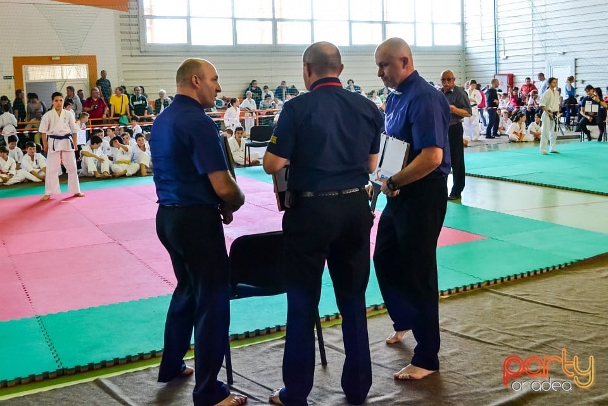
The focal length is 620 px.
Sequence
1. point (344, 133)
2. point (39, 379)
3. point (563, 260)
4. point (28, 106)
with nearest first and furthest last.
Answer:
point (344, 133) → point (39, 379) → point (563, 260) → point (28, 106)

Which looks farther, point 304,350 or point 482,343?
point 482,343

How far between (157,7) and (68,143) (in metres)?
11.5

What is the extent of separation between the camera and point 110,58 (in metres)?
19.0

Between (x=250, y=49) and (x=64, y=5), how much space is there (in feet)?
21.5

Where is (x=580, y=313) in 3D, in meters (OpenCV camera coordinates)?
(1.93, 0.77, 4.30)

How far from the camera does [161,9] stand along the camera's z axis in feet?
66.3

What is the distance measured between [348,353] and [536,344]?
1.37 meters

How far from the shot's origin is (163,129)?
302 centimetres

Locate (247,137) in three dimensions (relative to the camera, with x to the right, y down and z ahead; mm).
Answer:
(-1653, -1912, 18016)

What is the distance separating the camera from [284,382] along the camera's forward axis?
3.09m

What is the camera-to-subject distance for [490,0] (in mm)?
25000

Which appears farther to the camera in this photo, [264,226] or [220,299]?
[264,226]

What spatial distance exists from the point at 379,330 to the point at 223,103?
16.4 meters

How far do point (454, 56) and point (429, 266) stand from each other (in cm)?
2465

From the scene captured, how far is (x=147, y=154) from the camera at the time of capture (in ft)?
44.6

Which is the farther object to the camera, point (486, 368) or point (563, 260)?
point (563, 260)

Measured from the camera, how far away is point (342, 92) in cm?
298

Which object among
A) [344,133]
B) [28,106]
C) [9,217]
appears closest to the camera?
[344,133]

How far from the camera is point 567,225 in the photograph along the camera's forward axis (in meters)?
7.14

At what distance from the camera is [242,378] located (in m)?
3.49

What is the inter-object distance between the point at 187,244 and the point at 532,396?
1.90 metres

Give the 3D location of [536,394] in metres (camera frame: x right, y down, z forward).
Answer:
(1.19, 0.98, 3.16)
